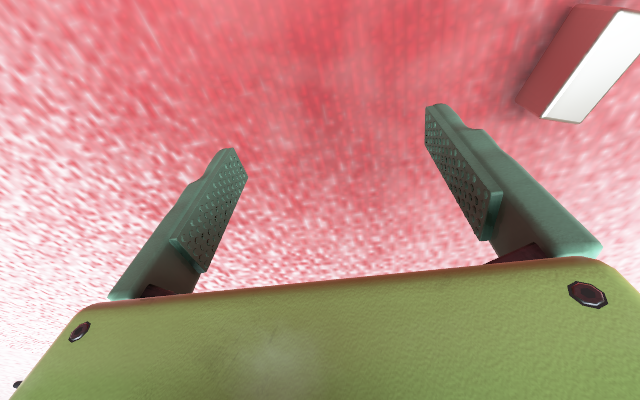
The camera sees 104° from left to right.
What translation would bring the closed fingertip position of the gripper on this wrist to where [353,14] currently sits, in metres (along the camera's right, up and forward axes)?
(0.017, 0.087, 0.018)

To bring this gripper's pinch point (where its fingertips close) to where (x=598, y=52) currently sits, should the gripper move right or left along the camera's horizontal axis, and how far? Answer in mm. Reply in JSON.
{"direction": "right", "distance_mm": 150}

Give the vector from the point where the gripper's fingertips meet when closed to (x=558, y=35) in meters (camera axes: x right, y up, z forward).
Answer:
(0.147, 0.073, 0.017)

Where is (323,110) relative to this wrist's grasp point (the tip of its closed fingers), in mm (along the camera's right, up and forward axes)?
(-1, 41, 59)

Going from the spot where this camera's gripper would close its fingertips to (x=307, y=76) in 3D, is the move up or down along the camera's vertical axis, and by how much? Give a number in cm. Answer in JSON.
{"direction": "up", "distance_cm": 6.0}

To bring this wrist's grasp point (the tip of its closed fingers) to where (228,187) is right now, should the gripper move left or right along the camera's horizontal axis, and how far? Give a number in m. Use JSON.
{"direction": "left", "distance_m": 0.052}

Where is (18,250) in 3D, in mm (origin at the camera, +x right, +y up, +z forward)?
(-409, -68, 344)

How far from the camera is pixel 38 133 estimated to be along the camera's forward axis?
22.6 centimetres

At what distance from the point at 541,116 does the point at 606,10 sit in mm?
56

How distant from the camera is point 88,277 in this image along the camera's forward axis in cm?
38.4

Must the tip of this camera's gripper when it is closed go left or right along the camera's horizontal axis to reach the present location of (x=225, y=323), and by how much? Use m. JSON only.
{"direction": "left", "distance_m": 0.022}

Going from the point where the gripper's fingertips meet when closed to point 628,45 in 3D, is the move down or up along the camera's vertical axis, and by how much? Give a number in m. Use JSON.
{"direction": "up", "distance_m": 0.054}

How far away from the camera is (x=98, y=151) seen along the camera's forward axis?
0.773 ft

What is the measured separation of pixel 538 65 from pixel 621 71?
4.0 centimetres

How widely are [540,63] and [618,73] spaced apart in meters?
0.04

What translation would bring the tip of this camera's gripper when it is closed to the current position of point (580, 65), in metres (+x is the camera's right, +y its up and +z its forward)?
(0.145, 0.047, 0.003)

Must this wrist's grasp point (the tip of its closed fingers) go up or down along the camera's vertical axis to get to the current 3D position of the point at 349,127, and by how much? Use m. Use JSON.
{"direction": "up", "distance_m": 0.030}

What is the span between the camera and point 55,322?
50.0 cm

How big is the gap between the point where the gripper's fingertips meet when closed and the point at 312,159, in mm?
90

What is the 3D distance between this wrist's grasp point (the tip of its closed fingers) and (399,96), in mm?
90
